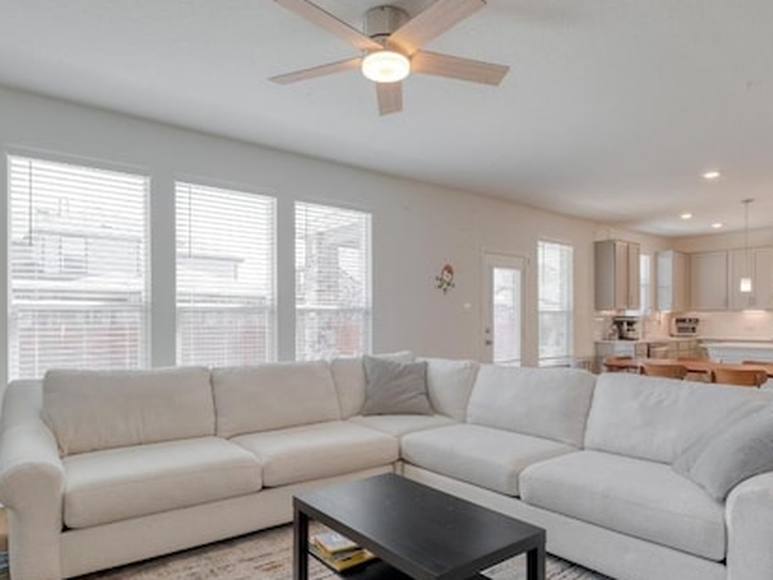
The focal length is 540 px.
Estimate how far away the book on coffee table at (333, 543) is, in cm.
223.8
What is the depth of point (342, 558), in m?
2.152
